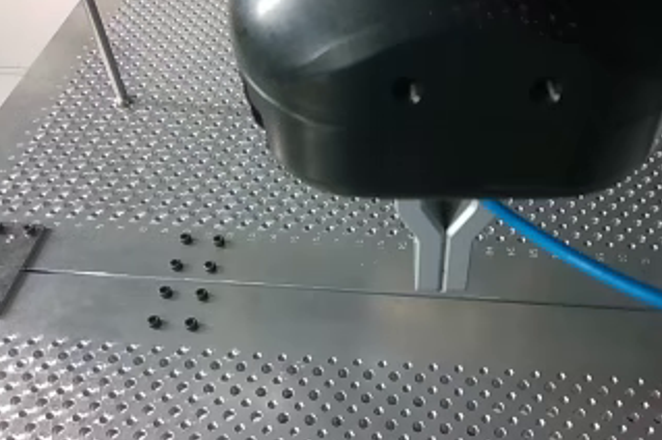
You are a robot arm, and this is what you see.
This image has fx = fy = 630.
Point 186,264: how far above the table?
0.0 cm
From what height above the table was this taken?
44.0 cm
